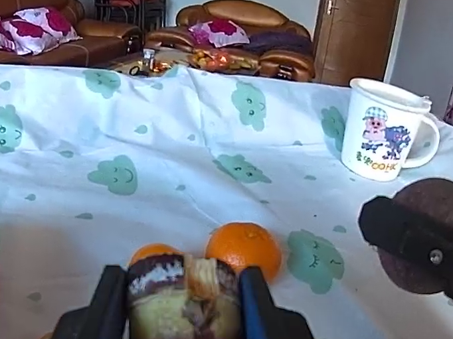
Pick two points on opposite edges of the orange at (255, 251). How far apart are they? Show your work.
Real size ≈ 4.6 cm
Opposite edges: (211, 234), (281, 262)
Apparent size = √((281 - 211)² + (262 - 234)²) = 75 px
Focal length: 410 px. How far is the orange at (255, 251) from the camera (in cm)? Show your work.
Distance from the camera = focal length × real size / apparent size = 410 × 4.6 / 75 = 25.1 cm
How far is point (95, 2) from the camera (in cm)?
408.3
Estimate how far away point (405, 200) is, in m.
0.145
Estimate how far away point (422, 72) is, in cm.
320.0
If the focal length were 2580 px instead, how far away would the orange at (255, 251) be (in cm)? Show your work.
Distance from the camera = focal length × real size / apparent size = 2580 × 4.6 / 75 = 158.2 cm
